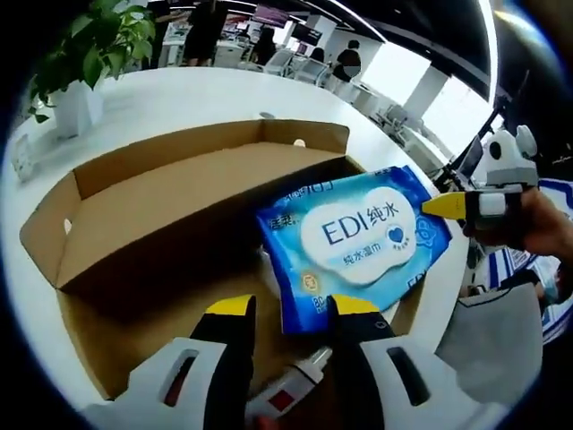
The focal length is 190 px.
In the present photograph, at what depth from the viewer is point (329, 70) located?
2.796 metres

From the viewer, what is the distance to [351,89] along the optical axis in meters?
3.639

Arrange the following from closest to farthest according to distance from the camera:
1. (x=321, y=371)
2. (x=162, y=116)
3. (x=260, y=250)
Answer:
(x=321, y=371), (x=260, y=250), (x=162, y=116)

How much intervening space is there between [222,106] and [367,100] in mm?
4713

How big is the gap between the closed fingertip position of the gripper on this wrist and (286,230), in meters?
0.040

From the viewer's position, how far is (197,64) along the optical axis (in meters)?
1.695

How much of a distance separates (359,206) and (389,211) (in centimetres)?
3.0

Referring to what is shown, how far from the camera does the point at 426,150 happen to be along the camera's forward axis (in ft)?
5.599

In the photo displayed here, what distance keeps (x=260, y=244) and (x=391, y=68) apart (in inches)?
235.62

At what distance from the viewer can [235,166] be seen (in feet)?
0.577

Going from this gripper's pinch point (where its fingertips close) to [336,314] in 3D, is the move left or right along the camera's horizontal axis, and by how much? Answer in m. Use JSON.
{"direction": "right", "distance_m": 0.026}

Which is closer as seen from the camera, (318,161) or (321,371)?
(321,371)

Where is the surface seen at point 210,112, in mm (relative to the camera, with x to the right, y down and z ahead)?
(-181, -222, 344)

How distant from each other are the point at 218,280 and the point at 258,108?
0.428 m

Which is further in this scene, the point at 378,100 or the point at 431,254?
the point at 378,100

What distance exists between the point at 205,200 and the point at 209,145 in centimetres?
15.6

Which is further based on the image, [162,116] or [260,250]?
[162,116]

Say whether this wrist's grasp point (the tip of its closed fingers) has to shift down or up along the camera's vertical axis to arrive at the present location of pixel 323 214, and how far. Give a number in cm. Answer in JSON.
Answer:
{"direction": "up", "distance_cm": 5.0}

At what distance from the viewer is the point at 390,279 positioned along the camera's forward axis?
0.122 metres

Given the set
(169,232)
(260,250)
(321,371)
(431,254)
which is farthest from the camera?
(260,250)

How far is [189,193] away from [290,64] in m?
2.788

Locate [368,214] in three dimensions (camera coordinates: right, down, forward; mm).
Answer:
(62, 1, 147)

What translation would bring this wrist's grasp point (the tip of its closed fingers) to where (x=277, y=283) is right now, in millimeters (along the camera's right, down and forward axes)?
(-13, 19, 55)

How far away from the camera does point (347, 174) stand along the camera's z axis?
21.7cm

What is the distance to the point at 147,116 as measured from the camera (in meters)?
0.267

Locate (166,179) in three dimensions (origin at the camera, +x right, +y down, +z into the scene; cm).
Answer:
(-12.2, -3.3, 15.0)

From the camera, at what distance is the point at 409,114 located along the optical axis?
3366 mm
